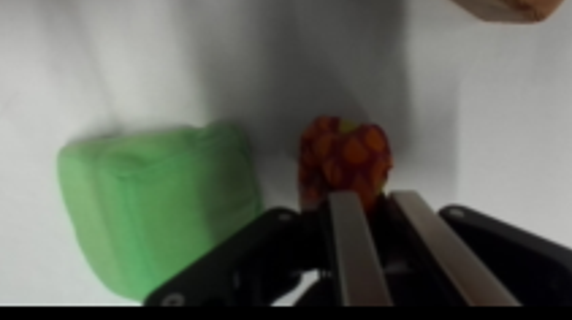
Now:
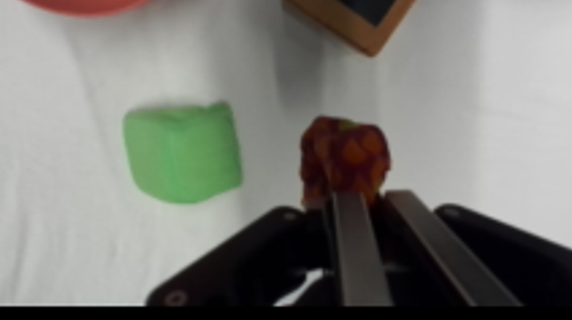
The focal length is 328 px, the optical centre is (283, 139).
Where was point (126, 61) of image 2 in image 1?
[53, 55]
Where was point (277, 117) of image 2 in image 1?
hidden
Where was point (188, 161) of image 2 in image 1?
[170, 237]
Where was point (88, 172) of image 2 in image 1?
[16, 242]
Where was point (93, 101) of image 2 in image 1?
[7, 129]
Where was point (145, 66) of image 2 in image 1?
[88, 63]
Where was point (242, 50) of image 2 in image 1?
[262, 24]
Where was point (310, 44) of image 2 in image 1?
[388, 7]
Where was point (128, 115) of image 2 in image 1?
[66, 151]
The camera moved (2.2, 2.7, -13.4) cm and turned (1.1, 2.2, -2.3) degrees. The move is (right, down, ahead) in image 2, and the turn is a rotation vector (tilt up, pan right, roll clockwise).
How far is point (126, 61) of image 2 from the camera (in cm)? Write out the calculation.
Same point in image 1: (53, 55)
Lens distortion: small
Corrected for the turn = (53, 55) rotated by (-1.1, -2.2, 2.3) degrees = (38, 50)
Parallax in x = 38 − 126 = -88 px
Pixels from centre = 38 − 283 = -245 px
Depth = (focal length × move right − pixels from centre × move ahead) / parallax = (328 × 2.2 − (-245) × (-13.4)) / (-88) = (721.6 − 3283) / (-88) = -2561.4 / (-88) = 29.1 cm
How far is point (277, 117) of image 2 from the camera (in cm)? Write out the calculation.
Same point in image 1: hidden, so can't triangulate
Depth by eye ≈ 31.1 cm
